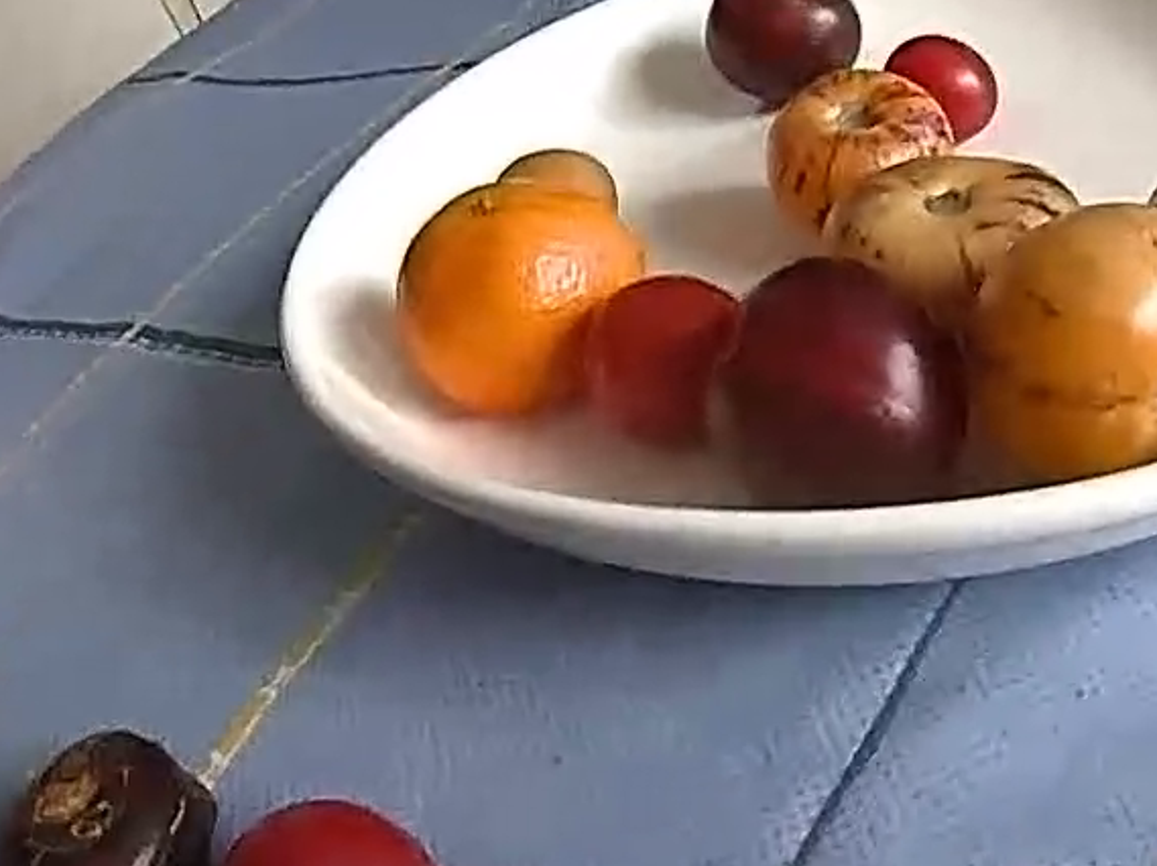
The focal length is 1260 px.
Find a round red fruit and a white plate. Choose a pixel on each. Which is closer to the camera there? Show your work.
Round red fruit: pixel (657, 338), depth ≈ 20.6 cm
White plate: pixel (1133, 53), depth ≈ 27.4 cm
Comparison: 20.6 < 27.4
Closer to the camera: round red fruit
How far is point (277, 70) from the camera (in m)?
0.499
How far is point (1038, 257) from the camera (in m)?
0.160
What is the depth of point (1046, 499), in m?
0.147
